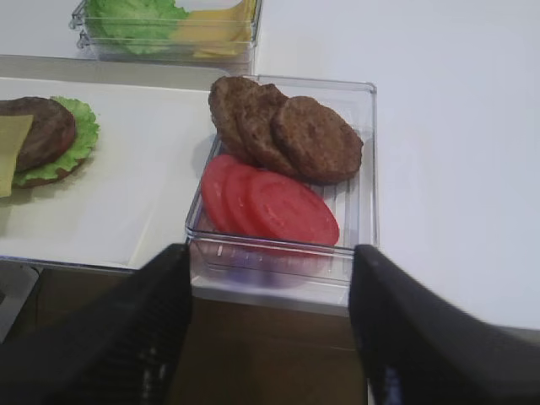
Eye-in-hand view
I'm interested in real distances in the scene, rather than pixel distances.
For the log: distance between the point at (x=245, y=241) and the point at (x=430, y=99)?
roughly 29.5 centimetres
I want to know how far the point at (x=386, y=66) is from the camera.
roughly 49.7 centimetres
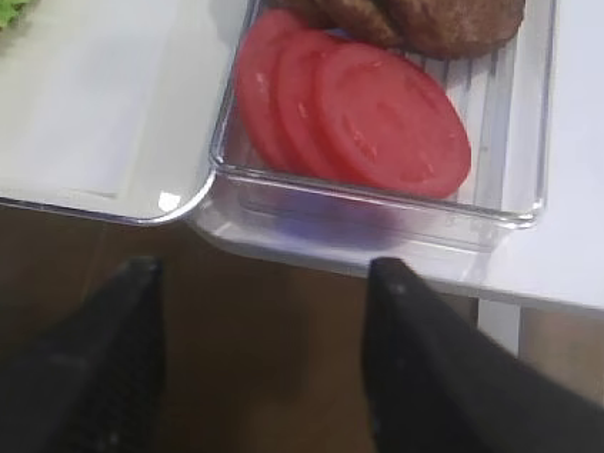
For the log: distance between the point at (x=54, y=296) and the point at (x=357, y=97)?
roughly 98.5 centimetres
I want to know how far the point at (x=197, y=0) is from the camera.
roughly 36.3 centimetres
